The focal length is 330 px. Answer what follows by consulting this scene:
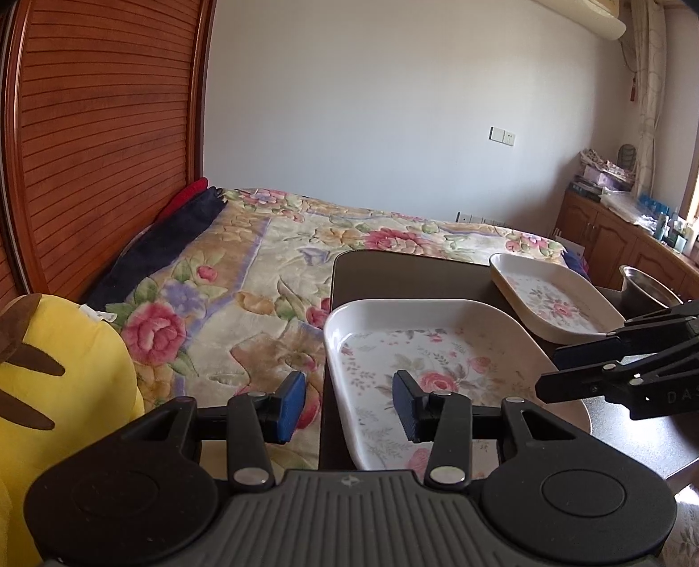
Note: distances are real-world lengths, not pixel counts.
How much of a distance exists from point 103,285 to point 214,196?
1.916ft

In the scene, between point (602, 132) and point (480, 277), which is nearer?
point (480, 277)

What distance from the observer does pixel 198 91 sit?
829 millimetres

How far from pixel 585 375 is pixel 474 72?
80.11 inches

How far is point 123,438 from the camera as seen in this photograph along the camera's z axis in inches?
2.39

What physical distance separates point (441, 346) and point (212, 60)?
2092mm

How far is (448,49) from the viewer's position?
4.996 ft

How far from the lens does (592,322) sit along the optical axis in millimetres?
285

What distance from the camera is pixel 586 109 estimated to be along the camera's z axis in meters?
1.594

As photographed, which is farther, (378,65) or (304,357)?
(378,65)

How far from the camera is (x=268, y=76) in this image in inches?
63.56

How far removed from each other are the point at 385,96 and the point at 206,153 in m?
1.121

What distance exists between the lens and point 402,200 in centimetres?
199.4

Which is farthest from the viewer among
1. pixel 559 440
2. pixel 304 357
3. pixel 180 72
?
pixel 180 72

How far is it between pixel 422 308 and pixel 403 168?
182.7 cm

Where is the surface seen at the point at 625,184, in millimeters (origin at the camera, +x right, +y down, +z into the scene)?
(1746, -673, 1517)

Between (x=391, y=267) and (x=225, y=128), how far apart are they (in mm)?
1872

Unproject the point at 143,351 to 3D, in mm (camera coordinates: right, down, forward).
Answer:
(-322, 101, 442)

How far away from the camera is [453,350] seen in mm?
219

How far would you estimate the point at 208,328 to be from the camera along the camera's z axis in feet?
1.796

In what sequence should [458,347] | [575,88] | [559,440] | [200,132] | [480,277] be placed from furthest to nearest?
[575,88] → [200,132] → [480,277] → [458,347] → [559,440]

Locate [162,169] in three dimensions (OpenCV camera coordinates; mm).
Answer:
(-511, -320, 777)

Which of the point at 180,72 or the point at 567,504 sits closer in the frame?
the point at 567,504
